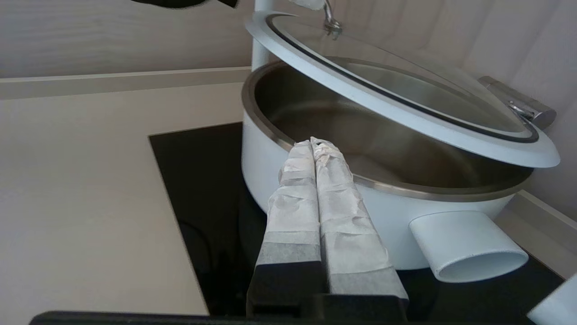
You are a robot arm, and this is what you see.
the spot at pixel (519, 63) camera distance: 39.6 cm
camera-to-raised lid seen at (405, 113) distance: 20.3 cm
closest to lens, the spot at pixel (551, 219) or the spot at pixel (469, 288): The spot at pixel (469, 288)
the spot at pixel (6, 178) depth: 31.2 cm
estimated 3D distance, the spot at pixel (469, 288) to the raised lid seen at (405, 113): 19.4 cm
